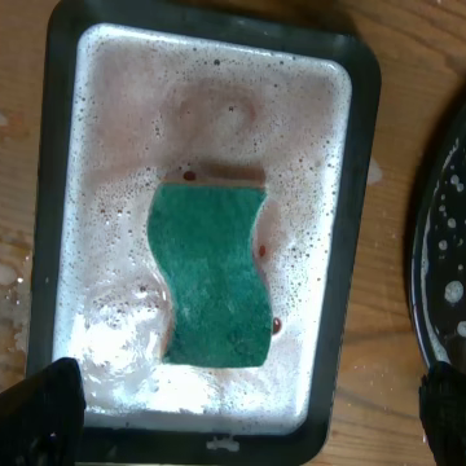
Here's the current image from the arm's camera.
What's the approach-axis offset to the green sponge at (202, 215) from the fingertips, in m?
0.161 m in the pointing direction.
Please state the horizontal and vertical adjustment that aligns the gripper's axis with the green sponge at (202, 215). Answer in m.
Go 0.030 m left and 0.029 m down.
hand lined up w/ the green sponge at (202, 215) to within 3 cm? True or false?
false
